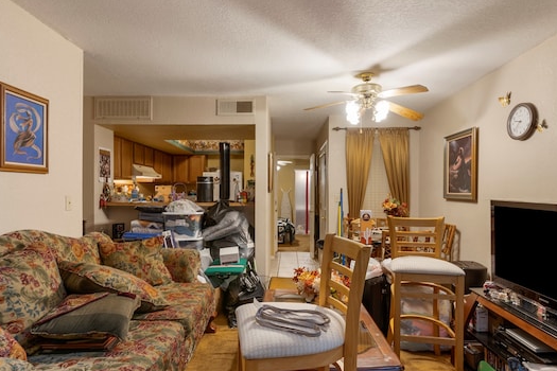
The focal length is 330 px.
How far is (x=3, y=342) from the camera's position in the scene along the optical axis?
1216mm

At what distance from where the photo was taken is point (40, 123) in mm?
2354

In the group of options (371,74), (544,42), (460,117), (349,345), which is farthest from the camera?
(460,117)

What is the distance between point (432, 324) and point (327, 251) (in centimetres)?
162

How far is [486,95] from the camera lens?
334 centimetres

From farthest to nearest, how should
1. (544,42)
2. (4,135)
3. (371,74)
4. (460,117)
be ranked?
(460,117), (371,74), (544,42), (4,135)

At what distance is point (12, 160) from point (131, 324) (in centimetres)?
130

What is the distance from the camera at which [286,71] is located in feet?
10.6

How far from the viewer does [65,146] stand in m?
2.63

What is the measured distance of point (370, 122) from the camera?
5.08m

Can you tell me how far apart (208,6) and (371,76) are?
70.5 inches

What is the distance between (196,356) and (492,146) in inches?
131

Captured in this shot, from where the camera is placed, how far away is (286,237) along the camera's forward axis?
8.67 meters

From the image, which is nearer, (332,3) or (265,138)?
(332,3)

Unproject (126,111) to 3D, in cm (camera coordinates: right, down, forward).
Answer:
(-187, -90, 407)

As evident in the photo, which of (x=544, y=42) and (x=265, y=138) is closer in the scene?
(x=544, y=42)

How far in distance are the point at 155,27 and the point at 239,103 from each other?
5.68 ft

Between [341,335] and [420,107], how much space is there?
13.6 ft

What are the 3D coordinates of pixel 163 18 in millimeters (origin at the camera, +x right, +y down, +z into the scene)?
(-782, -1140, 2284)

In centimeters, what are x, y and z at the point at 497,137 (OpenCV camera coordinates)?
(212, -46, 315)

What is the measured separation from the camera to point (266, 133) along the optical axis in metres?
4.11

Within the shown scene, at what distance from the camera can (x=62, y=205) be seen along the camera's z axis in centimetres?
257
